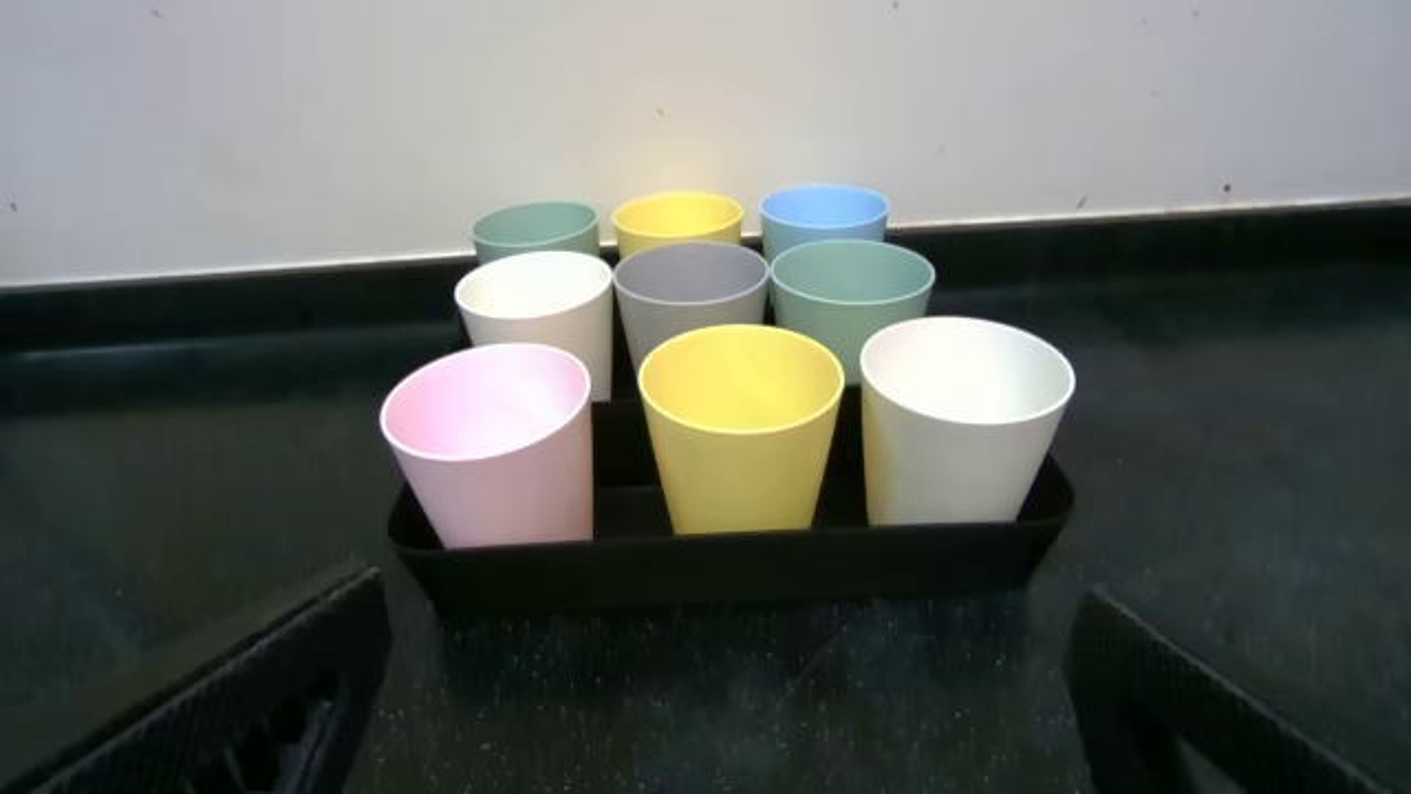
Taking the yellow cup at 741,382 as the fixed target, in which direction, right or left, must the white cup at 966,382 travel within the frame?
left
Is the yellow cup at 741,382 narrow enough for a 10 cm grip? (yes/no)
Yes.
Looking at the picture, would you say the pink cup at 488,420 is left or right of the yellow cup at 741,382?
left
